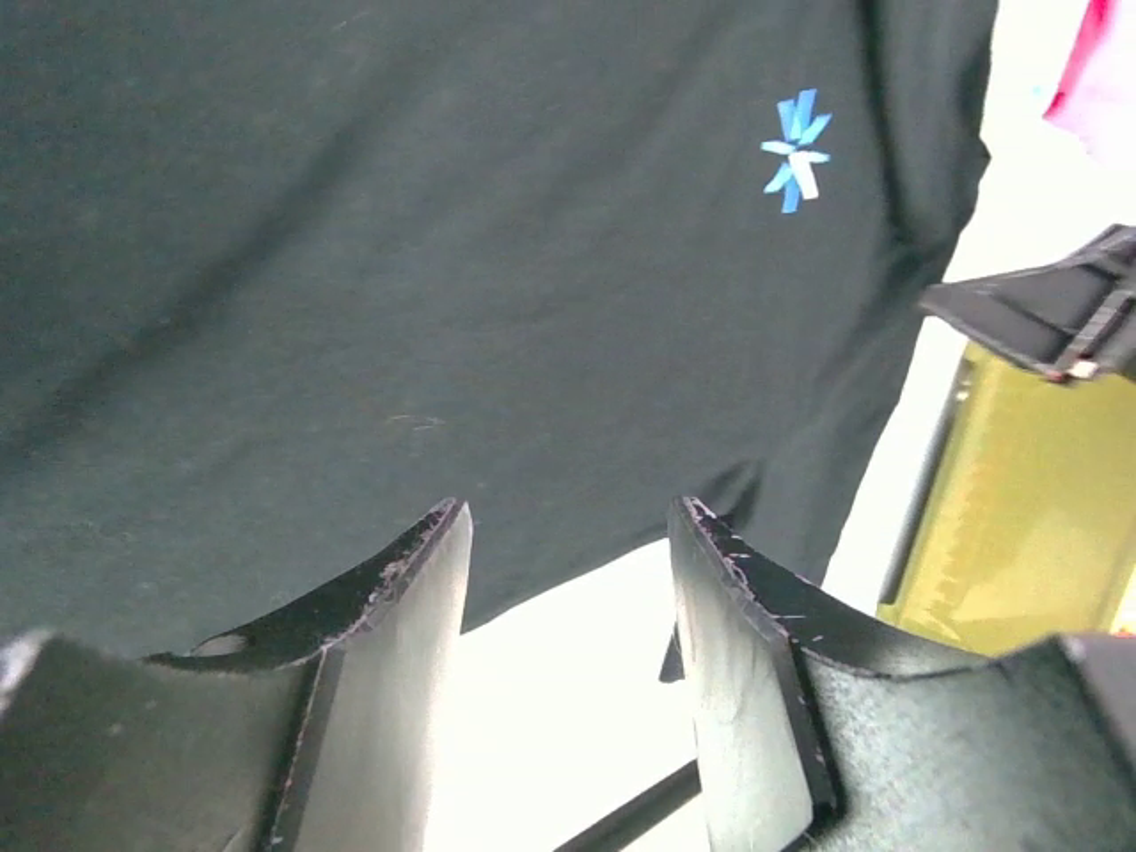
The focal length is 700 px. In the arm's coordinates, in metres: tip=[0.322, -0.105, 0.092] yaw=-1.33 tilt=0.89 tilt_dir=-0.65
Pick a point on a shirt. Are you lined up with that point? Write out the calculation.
Shirt: at (446, 267)
Spot straight below the gripper: (373, 413)
Error right in the picture: about 0.028 m
Error up in the picture: about 0.039 m
Picture right, in the arm's axes = (cos(yaw), sin(yaw)) = (cos(-1.33), sin(-1.33)) = (0.238, -0.971)
Picture up, in the arm's axes = (-sin(yaw), cos(yaw)) = (0.971, 0.238)
Move = error right * picture right + error up * picture up = 0.028 * (0.238, -0.971) + 0.039 * (0.971, 0.238) = (0.045, -0.018) m
Target = tip + move = (0.322, -0.105) + (0.045, -0.018) = (0.367, -0.123) m
Distance to move = sqrt(0.045^2 + (-0.018)^2) = 0.048 m
Lined up (within 0.02 m)? 0.048 >= 0.02, so no
